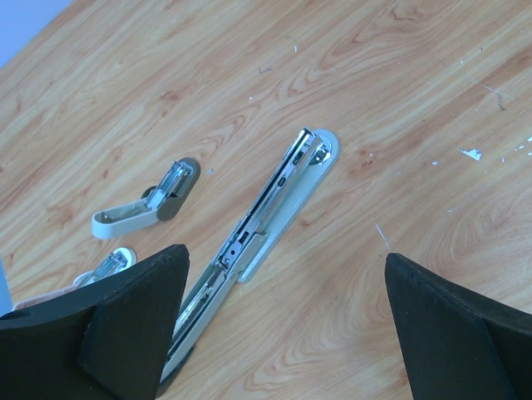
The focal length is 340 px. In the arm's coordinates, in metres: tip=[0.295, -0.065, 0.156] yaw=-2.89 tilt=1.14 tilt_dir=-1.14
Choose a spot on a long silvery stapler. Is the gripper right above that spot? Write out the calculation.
Long silvery stapler: at (312, 153)
Going straight down, the gripper lands at: (346, 276)
Offset right in the picture: about -0.024 m
Offset up in the picture: about 0.101 m
Picture right, in the arm's axes = (cos(yaw), sin(yaw)) = (cos(-2.89), sin(-2.89)) = (-0.969, -0.249)
Picture up, in the arm's axes = (-sin(yaw), cos(yaw)) = (0.249, -0.969)
Move = offset right * picture right + offset up * picture up = -0.024 * (-0.969, -0.249) + 0.101 * (0.249, -0.969) = (0.048, -0.092) m
Target = tip + move = (0.295, -0.065) + (0.048, -0.092) = (0.343, -0.157) m
Length of the move = sqrt(0.048^2 + (-0.092)^2) = 0.104 m
Lined up (within 0.02 m)? 0.104 >= 0.02, so no
